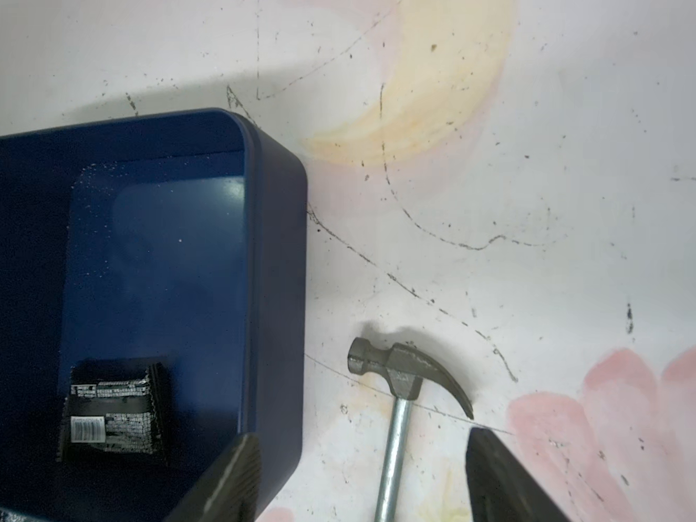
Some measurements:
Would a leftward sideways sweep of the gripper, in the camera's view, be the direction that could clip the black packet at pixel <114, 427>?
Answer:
yes
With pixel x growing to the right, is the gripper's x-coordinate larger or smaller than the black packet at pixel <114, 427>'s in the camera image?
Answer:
larger
